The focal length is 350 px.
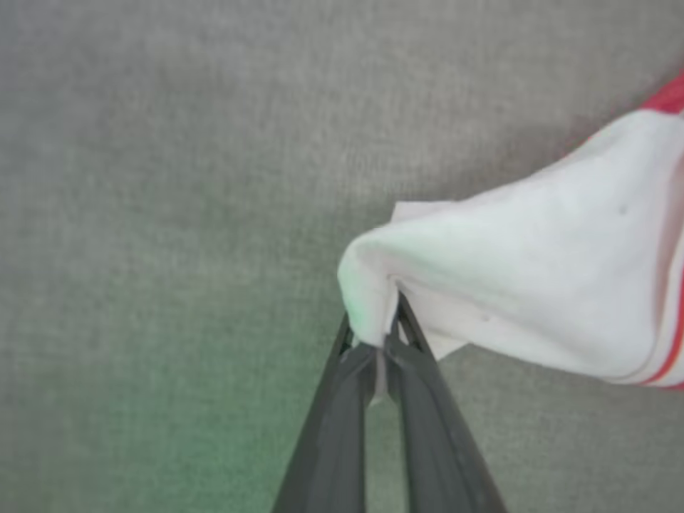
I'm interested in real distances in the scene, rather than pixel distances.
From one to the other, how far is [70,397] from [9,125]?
87mm

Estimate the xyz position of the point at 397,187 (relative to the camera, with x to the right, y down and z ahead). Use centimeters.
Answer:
(1.8, -2.3, 11.6)

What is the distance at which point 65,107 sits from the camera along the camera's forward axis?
4.56 inches

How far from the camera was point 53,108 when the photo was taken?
11.6 centimetres

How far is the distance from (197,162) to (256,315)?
0.052 meters

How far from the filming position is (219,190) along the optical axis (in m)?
0.116

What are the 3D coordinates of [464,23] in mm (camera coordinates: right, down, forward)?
(44, -85, 120)

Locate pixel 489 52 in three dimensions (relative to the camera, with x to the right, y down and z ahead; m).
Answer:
(0.053, -0.074, 0.119)

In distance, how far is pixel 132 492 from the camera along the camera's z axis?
0.396 ft

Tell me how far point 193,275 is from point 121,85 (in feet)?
0.212

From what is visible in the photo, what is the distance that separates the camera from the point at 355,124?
11.7 cm

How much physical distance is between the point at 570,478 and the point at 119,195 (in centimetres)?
18.6

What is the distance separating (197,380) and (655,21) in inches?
8.69

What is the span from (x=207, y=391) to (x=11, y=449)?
6.6 centimetres

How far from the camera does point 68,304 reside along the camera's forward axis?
0.381ft

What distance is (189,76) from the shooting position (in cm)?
11.7

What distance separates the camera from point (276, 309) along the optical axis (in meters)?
0.117

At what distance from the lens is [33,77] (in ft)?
0.382
